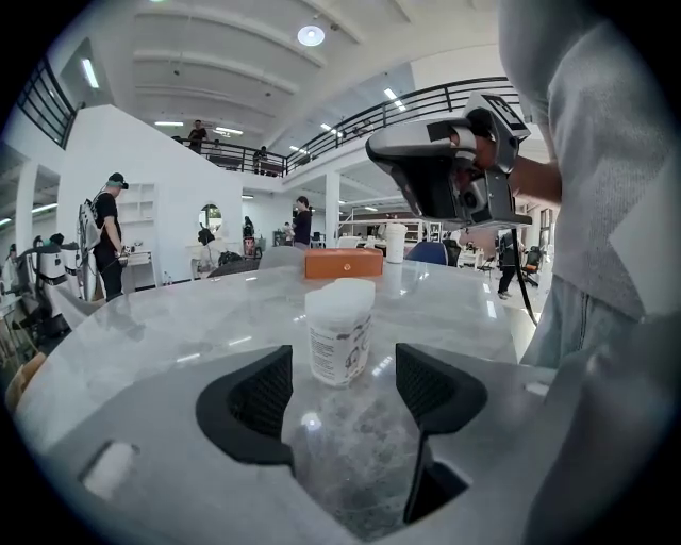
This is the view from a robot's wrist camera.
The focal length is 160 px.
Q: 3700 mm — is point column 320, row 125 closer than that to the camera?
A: no
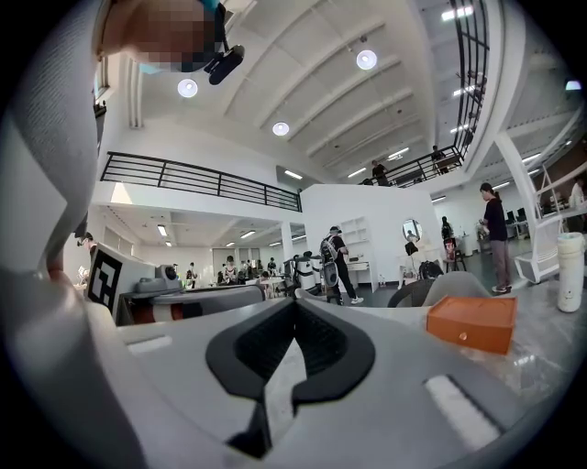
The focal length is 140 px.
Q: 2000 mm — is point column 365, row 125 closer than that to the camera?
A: no
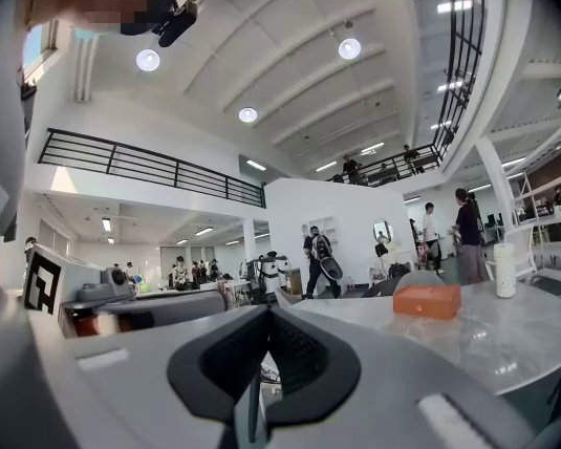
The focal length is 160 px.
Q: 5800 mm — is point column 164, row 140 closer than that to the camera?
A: yes
